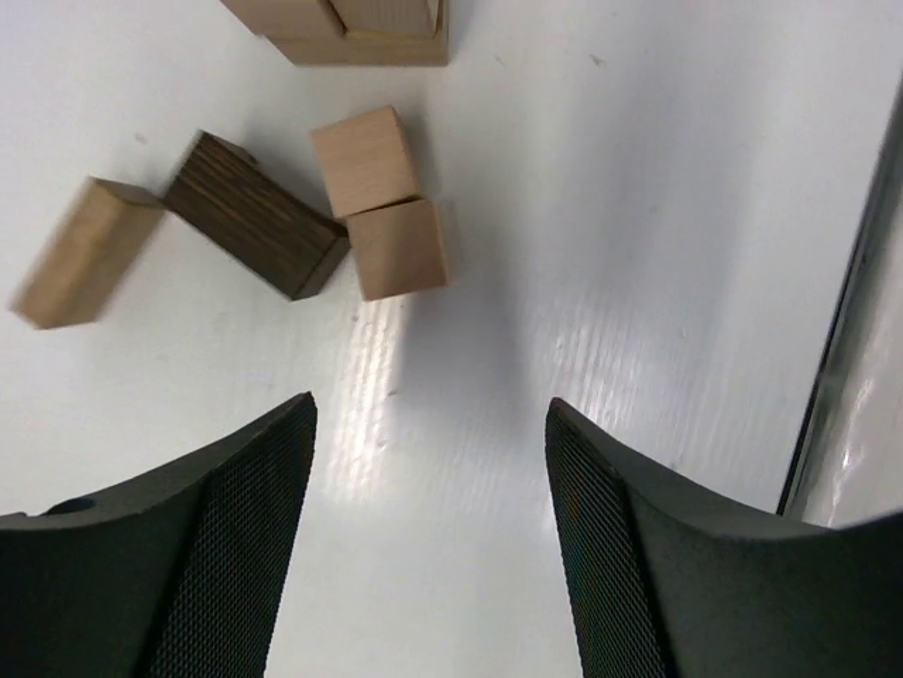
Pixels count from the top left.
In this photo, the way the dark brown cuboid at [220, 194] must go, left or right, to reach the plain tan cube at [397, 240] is right.
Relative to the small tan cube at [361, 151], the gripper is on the right.
